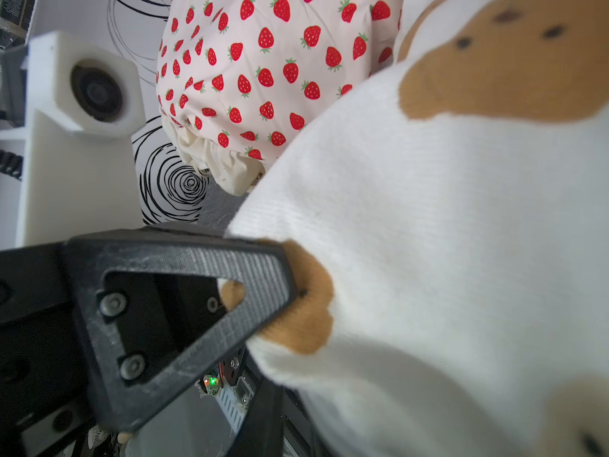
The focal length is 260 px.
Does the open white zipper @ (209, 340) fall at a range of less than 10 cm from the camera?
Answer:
I don't see any open white zipper in this image.
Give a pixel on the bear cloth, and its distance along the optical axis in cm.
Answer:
(451, 237), 5.4 cm
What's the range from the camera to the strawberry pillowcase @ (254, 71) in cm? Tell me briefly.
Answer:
About 27.2 cm from the camera.
